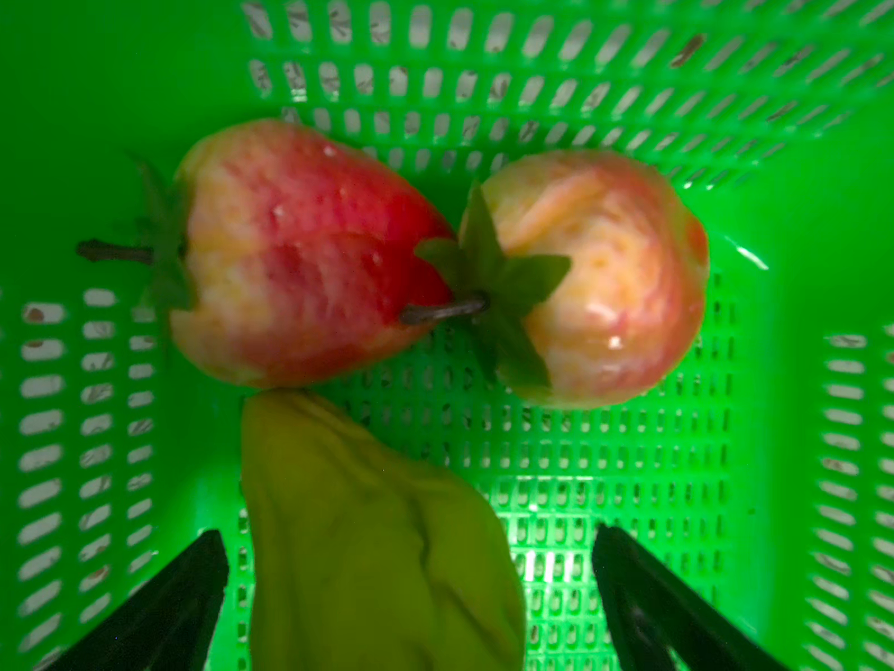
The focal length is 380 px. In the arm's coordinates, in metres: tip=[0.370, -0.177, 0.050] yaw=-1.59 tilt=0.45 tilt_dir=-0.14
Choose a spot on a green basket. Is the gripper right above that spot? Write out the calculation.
Green basket: pixel (56, 440)
Going straight down, the gripper lands at: (407, 552)
Gap right in the picture ≈ -0.080 m
Gap up in the picture ≈ 0.029 m
Picture right, in the arm's axes = (cos(yaw), sin(yaw)) = (cos(-1.59), sin(-1.59)) = (-0.019, -1.000)
Picture up, in the arm's axes = (-sin(yaw), cos(yaw)) = (1.000, -0.019)
Move = gap right × picture right + gap up × picture up = -0.080 × (-0.019, -1.000) + 0.029 × (1.000, -0.019) = (0.031, 0.079) m
Target = tip + move = (0.370, -0.177) + (0.031, 0.079) = (0.401, -0.098) m
Length of the move = √(0.031² + 0.079²) = 0.085 m
Lined up (within 0.02 m)? 0.085 ≥ 0.02, so no
